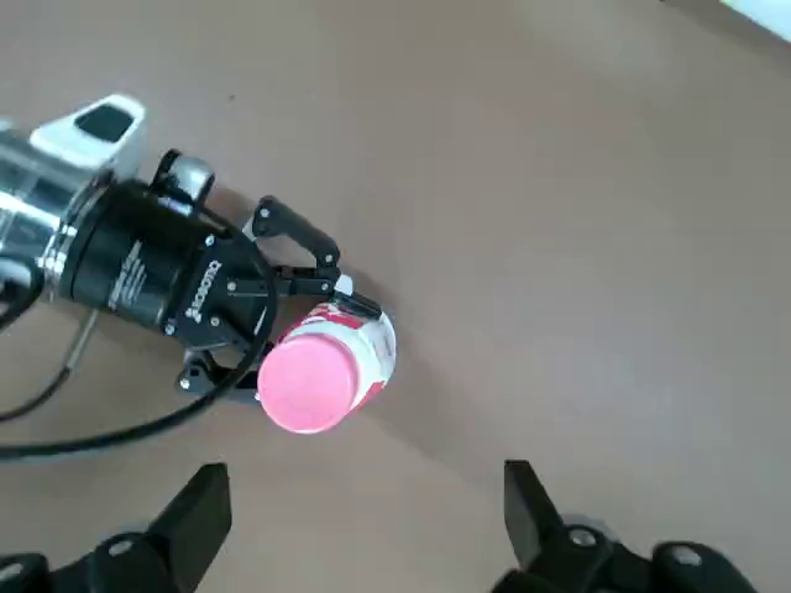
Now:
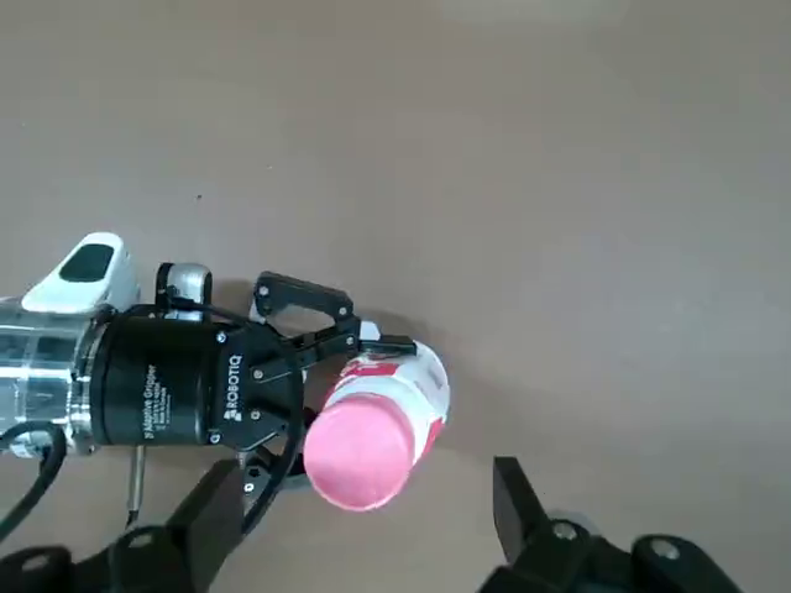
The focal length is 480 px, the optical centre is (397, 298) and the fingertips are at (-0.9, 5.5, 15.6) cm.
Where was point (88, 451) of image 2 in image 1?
[47, 298]
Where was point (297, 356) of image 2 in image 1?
[275, 282]
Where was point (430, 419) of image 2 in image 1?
[374, 379]
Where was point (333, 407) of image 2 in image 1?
[298, 337]
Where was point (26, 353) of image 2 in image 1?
[22, 187]
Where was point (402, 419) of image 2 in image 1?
[354, 369]
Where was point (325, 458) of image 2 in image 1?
[278, 379]
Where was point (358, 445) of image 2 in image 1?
[310, 377]
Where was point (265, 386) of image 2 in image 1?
[233, 299]
